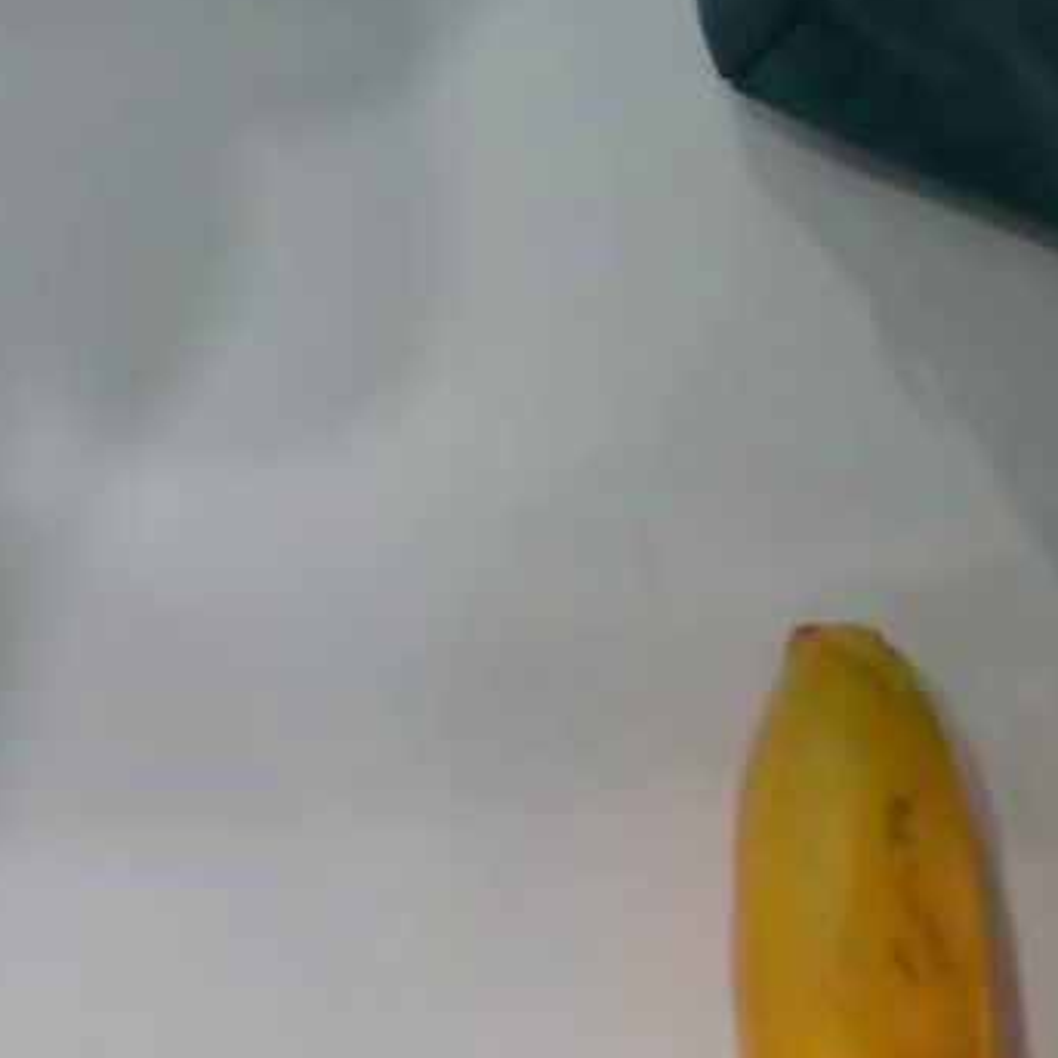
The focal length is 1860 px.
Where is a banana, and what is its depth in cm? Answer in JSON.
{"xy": [862, 939], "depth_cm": 24.4}
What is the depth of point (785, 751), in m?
0.262
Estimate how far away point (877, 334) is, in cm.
31.3
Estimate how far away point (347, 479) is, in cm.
31.4
